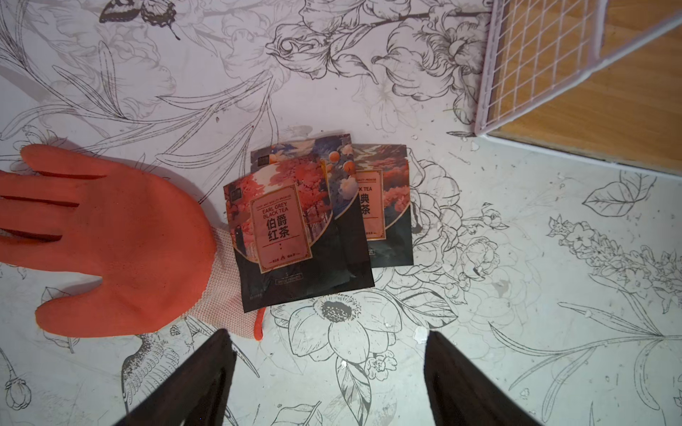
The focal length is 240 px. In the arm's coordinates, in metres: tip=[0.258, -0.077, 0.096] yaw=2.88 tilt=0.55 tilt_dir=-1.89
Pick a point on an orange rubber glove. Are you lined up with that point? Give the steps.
Orange rubber glove: pixel (126, 228)
Going straight down, the gripper lands at: (326, 297)
Error right in the picture ≈ -0.143 m
Error up in the picture ≈ 0.043 m
Picture right, in the arm's axes = (cos(yaw), sin(yaw)) = (cos(2.88), sin(2.88)) = (-0.966, 0.259)
Picture up, in the arm's axes = (-sin(yaw), cos(yaw)) = (-0.259, -0.966)
Move = error right × picture right + error up × picture up = -0.143 × (-0.966, 0.259) + 0.043 × (-0.259, -0.966) = (0.127, -0.079) m
Goal = tip + move = (0.258, -0.077) + (0.127, -0.079) = (0.385, -0.156) m
Distance to move = √(0.127² + (-0.079)²) = 0.150 m
Lined up (within 0.02 m)? 0.150 ≥ 0.02, so no
